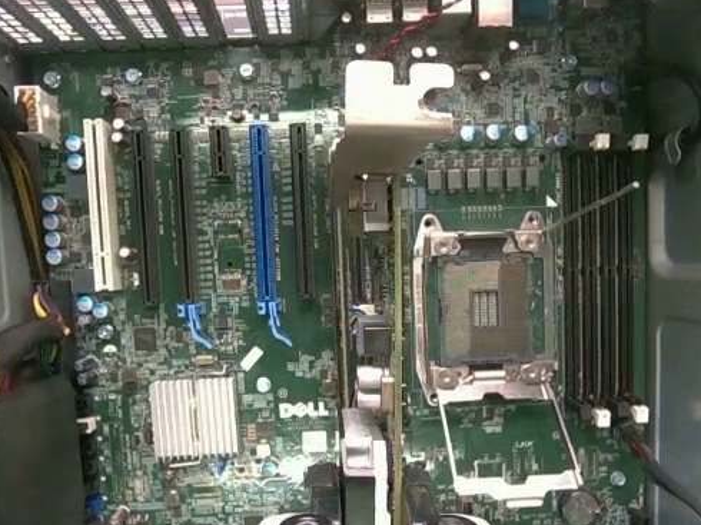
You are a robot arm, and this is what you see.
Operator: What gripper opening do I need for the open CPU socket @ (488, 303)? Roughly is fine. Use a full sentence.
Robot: The width of the open CPU socket @ (488, 303) is 8 centimeters.
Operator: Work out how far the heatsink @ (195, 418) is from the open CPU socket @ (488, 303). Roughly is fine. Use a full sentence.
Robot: The distance separating the heatsink @ (195, 418) and the open CPU socket @ (488, 303) is roughly 17 centimeters.
